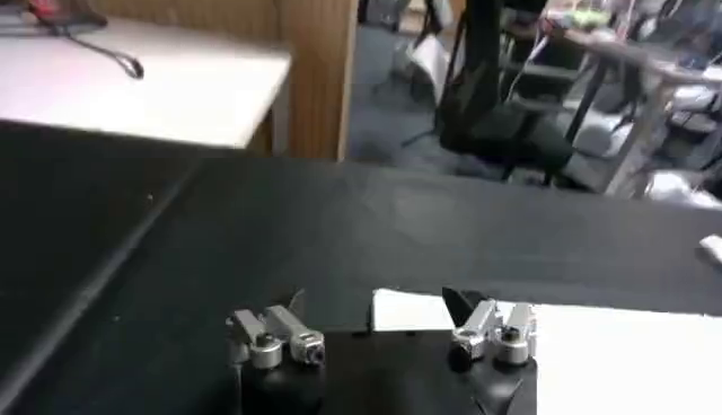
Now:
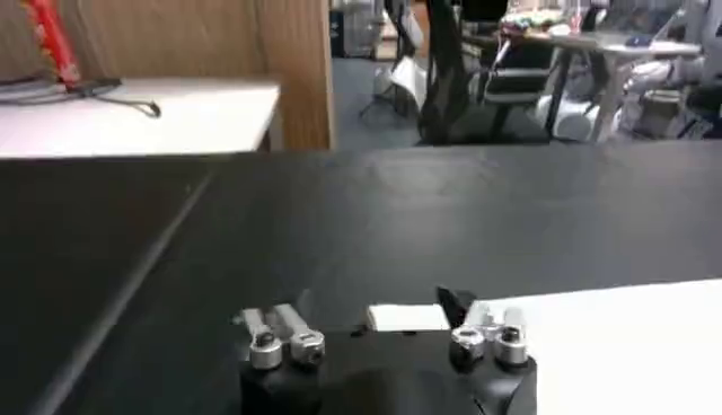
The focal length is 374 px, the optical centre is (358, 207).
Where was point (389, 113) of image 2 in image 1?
[404, 94]
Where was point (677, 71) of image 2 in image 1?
[719, 100]
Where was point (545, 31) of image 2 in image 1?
[588, 33]
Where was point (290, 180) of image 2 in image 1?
[284, 206]
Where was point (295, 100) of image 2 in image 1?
[306, 76]
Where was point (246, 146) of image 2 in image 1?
[238, 139]
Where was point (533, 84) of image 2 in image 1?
[560, 86]
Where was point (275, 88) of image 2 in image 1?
[285, 61]
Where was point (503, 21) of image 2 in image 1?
[544, 15]
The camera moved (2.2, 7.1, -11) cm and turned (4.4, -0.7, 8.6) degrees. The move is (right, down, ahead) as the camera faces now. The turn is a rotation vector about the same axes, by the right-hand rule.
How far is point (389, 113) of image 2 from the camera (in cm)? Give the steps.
In image 1: (404, 94)
Lens distortion: small
With the camera's turn undone = (404, 94) rotated by (-4.4, 0.7, -8.6) degrees = (393, 119)
Shift in y = 119 - 113 = 6 px, too small to triangulate
Depth by eye ≈ 360.2 cm
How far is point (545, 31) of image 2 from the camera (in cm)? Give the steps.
In image 1: (588, 33)
Lens distortion: small
With the camera's turn undone = (588, 33) rotated by (-4.4, 0.7, -8.6) degrees = (560, 34)
Shift in x = 560 - 545 = 15 px
Pixels from centre = 560 - 358 = 202 px
Depth = (focal length · move right - pixels from centre · move ahead) / shift = (374 · 2.2 - 202 · (-11)) / 15 = (822.8 - (-2222)) / 15 = 3044.8 / 15 = 203.0 cm
